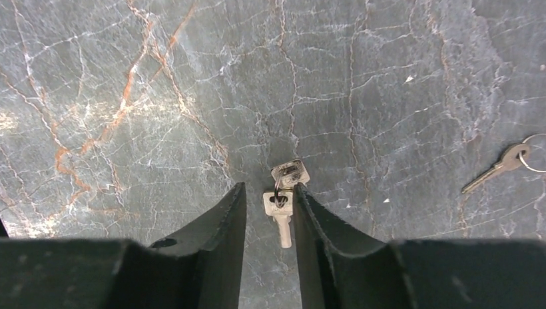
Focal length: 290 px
**Question:** What distance separates the keys at column 282, row 202 from the camera (centimetres)? Number only.
**Answer:** 16.2

**Question:** How far from the camera would you say point column 116, row 150 is (centimetres)? Number only.
**Answer:** 14.6

**Question:** whether point column 431, row 44 is farther from the viewer than point column 174, row 236
(Y/N)
**Answer:** Y

**Question:** From the camera, how far is point column 166, row 176 (centimetres)? Number only.
**Answer:** 15.4

**Question:** I want to know how far point column 64, row 77 is from the camera. Report lengths in centimetres. Number only.
**Answer:** 13.2

**Question:** Compute the depth of point column 10, row 102 in camera coordinates. Report lengths in centimetres. Number only.
**Answer:** 13.3

